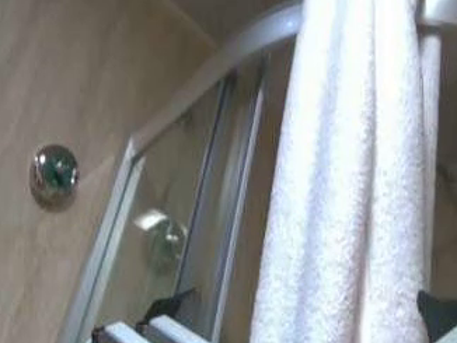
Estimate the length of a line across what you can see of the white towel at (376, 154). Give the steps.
Physical size: about 18.0 cm
Opposite edges: (280, 150), (434, 157)
Apparent size = sqrt((434 - 280)^2 + (157 - 150)^2) = 154 px
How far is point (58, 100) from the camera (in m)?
0.967
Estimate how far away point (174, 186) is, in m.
0.967
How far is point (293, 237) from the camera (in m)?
0.448
